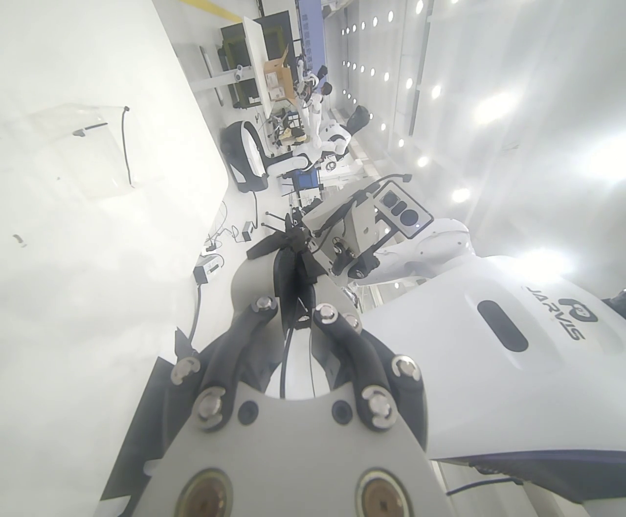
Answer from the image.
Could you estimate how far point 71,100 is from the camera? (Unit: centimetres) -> I'd estimate 25.7 cm.
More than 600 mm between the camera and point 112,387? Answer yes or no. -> no
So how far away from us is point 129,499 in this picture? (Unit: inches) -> About 21.3 in from the camera.
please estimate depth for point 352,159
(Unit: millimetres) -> 5918 mm.
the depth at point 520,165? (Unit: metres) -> 3.284 m or so.
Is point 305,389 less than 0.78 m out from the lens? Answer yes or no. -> yes
